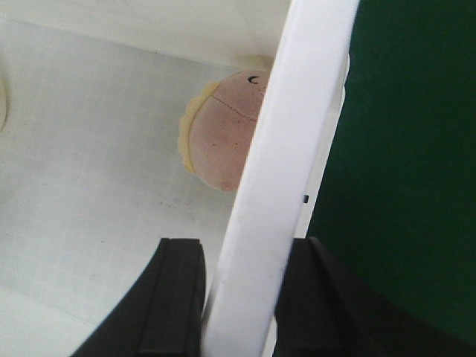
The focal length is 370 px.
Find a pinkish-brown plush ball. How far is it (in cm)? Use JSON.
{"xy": [219, 123], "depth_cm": 26.8}
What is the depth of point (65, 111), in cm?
35.6
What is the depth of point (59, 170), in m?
0.35
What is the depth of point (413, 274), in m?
0.32
